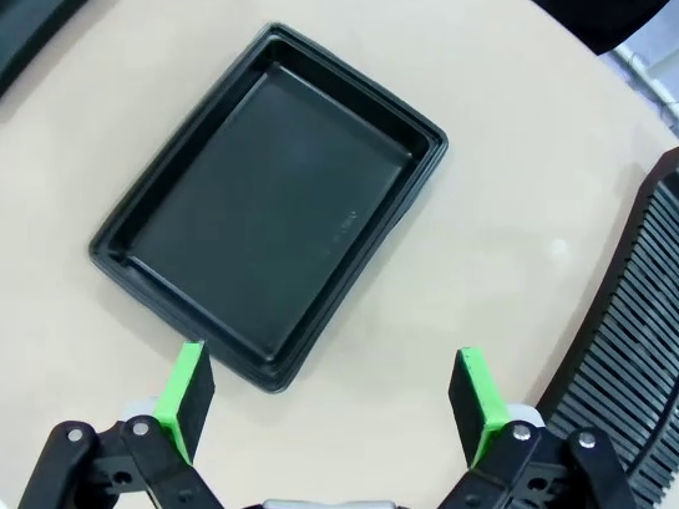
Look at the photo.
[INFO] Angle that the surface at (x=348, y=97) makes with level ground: 77 degrees
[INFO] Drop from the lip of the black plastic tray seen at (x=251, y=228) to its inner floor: 0.028 meters
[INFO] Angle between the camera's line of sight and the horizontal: 80 degrees
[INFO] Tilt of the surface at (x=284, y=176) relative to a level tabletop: 1 degree
